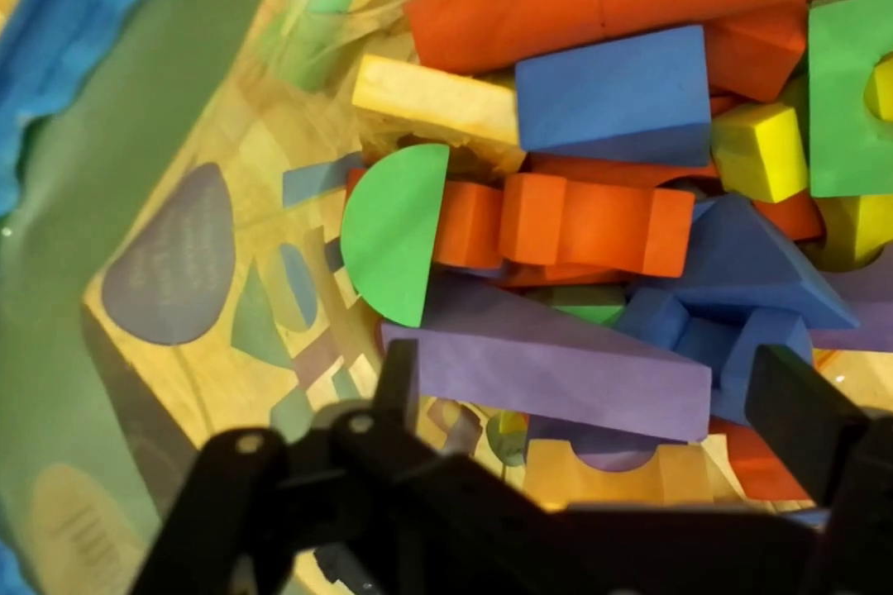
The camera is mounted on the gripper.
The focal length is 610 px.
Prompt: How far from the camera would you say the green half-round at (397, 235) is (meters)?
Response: About 0.260 meters.

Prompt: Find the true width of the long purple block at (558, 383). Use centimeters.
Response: About 5.0 centimeters.

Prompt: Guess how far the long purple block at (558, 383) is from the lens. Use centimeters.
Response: About 27.1 centimeters.

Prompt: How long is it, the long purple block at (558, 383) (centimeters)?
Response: About 15.1 centimeters.

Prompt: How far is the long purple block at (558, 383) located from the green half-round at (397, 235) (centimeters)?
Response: About 9.7 centimeters.

